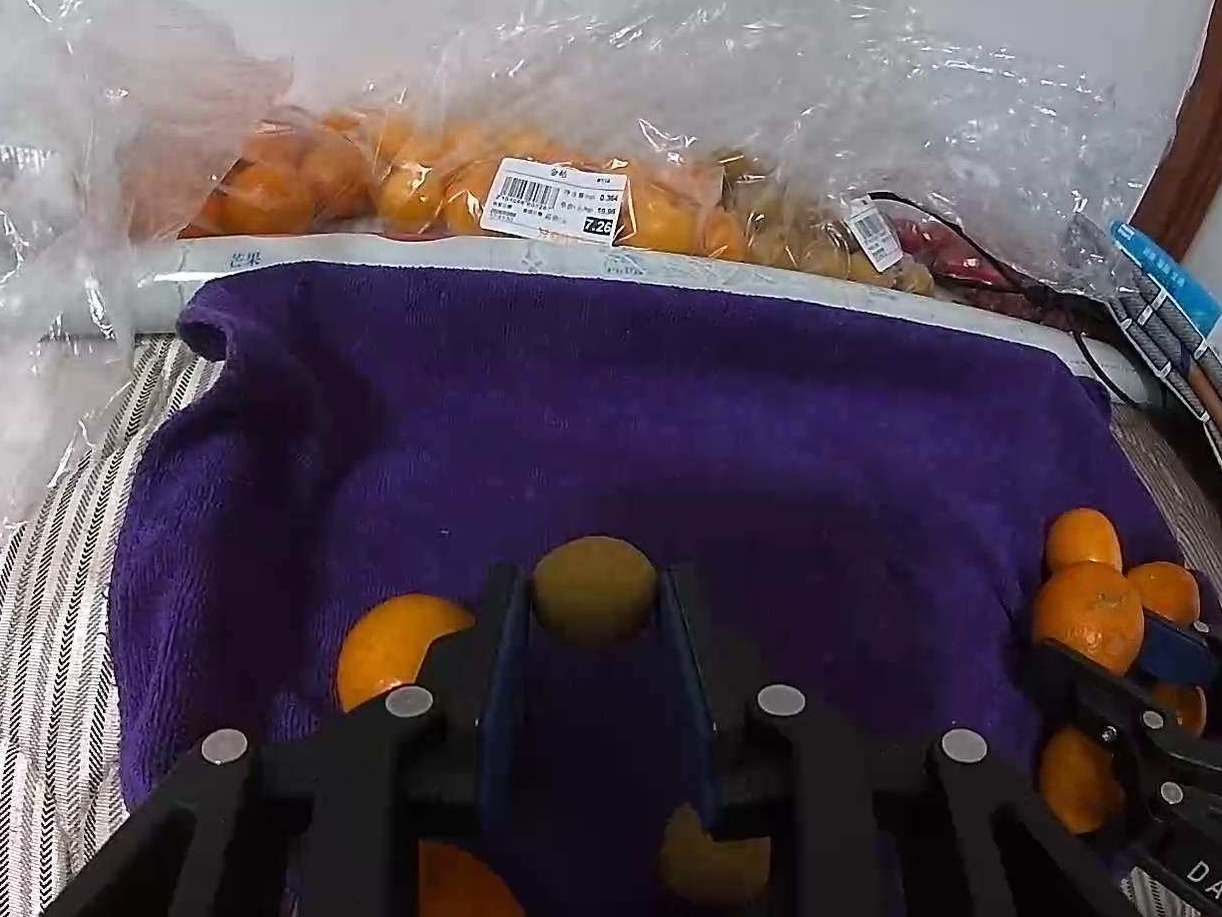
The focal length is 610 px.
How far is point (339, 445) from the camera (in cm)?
16.0
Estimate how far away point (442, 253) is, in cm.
18.6
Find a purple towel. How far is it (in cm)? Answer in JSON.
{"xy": [652, 416], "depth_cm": 19.5}
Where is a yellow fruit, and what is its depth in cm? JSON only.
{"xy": [717, 855], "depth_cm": 9.2}
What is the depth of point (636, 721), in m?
0.129
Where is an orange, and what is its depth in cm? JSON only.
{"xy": [387, 645], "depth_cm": 10.5}
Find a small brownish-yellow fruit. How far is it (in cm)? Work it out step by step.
Location: (594, 592)
Endpoints: (585, 536), (606, 643)
Apparent size = sqrt((606 - 585)^2 + (643 - 536)^2) = 109 px
Real size ≈ 2.2 cm
Depth = focal length * real size / apparent size = 610 * 2.2 / 109 = 12.3 cm
